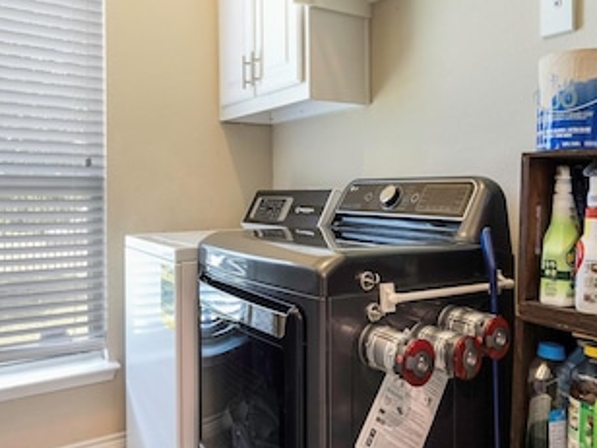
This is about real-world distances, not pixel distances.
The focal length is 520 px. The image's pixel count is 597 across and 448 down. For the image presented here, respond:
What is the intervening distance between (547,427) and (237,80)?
1764 millimetres

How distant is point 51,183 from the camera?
6.96 ft

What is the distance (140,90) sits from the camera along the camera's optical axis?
7.48 ft

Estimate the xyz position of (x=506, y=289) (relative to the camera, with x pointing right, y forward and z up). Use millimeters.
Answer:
(539, 1388, -172)

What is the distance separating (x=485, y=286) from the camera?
1.31 metres

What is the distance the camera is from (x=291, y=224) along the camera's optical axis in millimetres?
2056

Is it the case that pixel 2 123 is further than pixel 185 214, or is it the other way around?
pixel 185 214

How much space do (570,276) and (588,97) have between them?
36cm

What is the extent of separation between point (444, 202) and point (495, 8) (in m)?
0.61

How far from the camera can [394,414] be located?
115cm

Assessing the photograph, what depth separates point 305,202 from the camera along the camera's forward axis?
6.81 feet

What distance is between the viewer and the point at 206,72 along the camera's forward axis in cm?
245

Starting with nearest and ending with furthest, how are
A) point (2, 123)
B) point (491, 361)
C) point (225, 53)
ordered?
point (491, 361) < point (2, 123) < point (225, 53)

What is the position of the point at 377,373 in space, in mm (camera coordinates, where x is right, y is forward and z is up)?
(167, 1143, -325)

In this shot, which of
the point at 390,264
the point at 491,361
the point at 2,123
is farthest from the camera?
the point at 2,123

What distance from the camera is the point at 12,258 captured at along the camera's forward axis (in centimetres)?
204

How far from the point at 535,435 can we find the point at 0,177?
2.02 m

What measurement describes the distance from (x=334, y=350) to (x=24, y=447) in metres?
1.70

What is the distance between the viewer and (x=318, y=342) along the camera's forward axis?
108 centimetres

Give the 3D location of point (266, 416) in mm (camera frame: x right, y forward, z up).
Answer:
(-81, 1251, -462)

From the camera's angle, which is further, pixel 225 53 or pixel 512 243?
pixel 225 53

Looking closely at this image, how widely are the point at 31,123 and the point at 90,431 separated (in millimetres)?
1341
